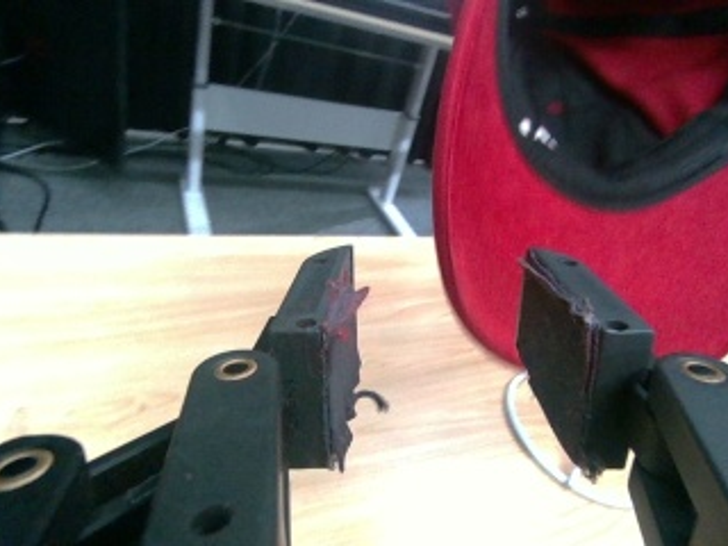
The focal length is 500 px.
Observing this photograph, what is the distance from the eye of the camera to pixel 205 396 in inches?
2.60

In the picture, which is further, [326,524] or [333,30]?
[333,30]

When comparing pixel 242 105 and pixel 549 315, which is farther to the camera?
pixel 242 105

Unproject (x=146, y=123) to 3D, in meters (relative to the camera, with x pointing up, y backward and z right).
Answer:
(0.571, -1.936, -0.828)

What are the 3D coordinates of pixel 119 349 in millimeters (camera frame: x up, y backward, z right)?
(-52, -349, -168)

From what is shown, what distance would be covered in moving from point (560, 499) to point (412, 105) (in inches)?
64.32

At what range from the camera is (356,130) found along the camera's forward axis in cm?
179.9

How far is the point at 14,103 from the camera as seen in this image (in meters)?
1.650

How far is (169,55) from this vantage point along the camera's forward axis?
71.64 inches

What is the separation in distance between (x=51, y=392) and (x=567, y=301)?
32.5 cm

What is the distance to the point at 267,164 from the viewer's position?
82.05 inches

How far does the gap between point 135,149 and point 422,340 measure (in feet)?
5.632

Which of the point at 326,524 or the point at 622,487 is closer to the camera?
the point at 326,524

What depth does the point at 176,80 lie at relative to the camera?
1.876 meters

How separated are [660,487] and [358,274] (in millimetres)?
435

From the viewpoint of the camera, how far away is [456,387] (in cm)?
39.7

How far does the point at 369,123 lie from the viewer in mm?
1799

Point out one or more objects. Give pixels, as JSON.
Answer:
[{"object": "cap", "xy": [617, 183]}]
